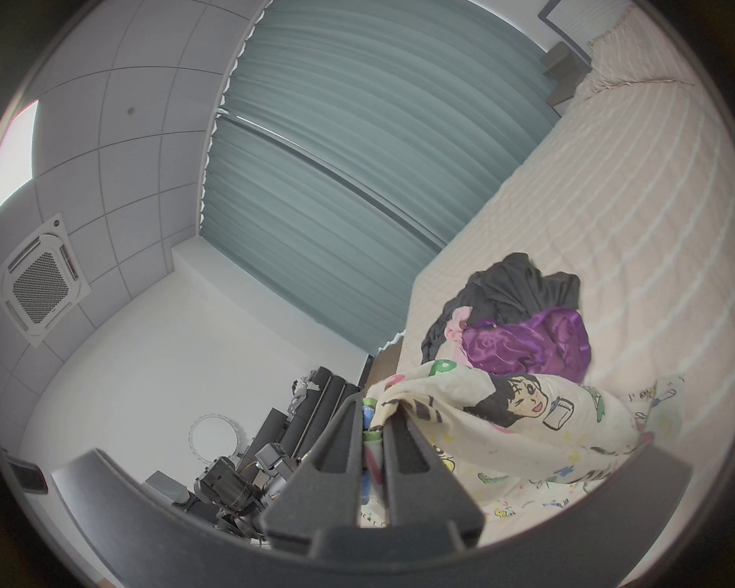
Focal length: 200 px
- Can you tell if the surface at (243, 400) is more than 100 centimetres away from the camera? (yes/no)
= Yes
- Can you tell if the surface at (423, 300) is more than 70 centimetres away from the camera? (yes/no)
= Yes
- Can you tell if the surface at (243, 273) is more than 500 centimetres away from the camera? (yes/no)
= No
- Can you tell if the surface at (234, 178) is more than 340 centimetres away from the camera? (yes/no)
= No
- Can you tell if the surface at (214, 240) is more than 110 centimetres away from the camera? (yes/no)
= Yes
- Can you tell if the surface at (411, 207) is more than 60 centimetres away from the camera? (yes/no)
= Yes
